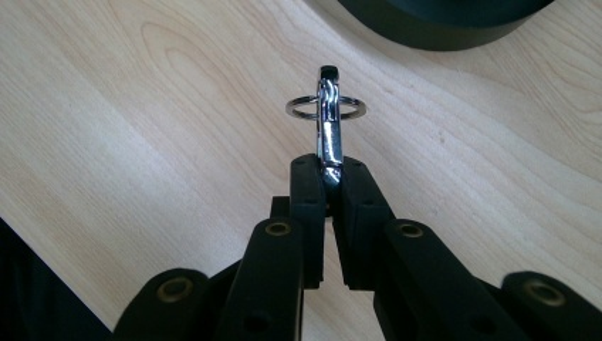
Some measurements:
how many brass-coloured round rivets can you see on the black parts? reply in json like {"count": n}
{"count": 4}

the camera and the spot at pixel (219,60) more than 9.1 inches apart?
Nope.

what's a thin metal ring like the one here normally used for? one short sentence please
it's normally used to hold keys or attach small things together.

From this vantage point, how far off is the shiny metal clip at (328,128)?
It's about 3.6 inches away.

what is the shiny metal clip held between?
the two black gripper jaws

